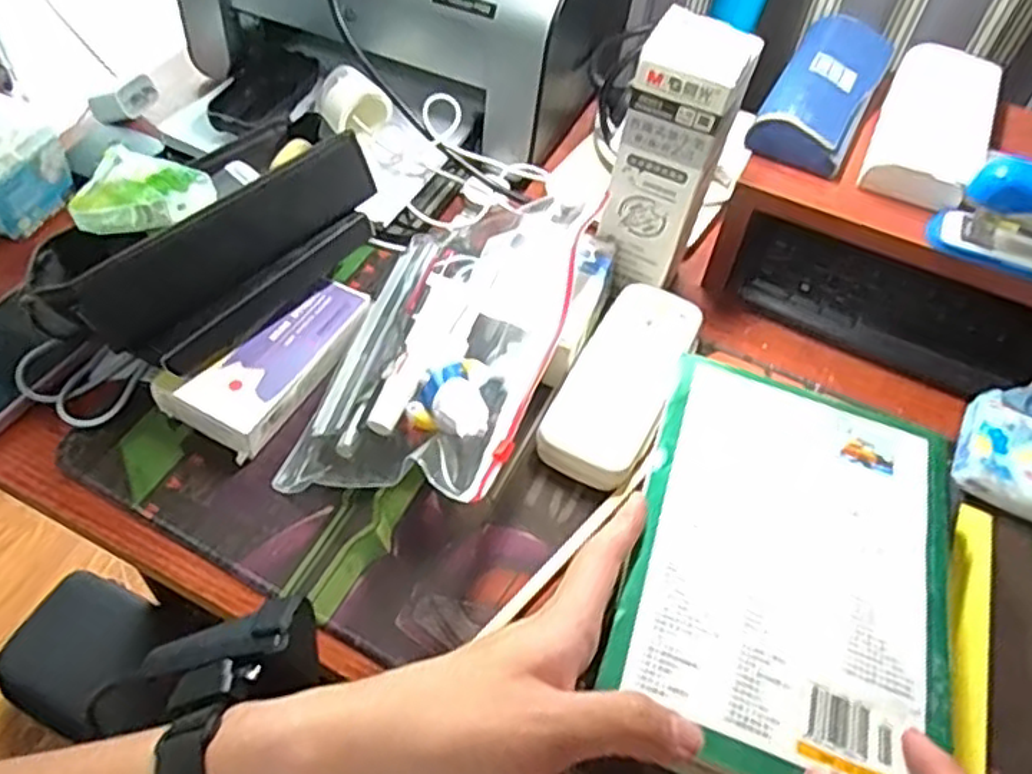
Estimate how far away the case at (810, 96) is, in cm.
55.8
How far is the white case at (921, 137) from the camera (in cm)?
54.1
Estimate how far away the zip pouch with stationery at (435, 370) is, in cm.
49.1
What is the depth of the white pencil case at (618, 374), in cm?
50.8
